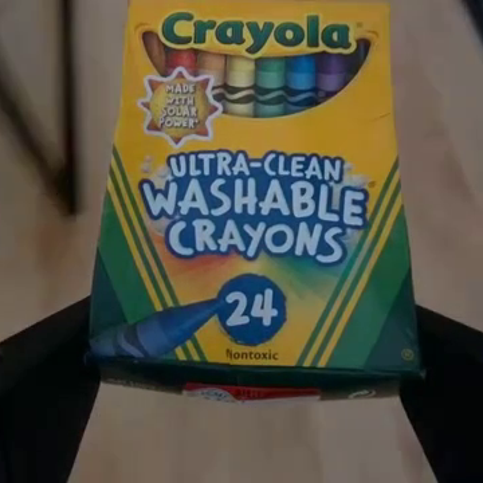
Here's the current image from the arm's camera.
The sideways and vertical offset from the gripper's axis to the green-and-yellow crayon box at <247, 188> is 0.2 centimetres left and 3.4 centimetres up.
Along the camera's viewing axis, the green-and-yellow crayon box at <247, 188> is 9.8 centimetres out.
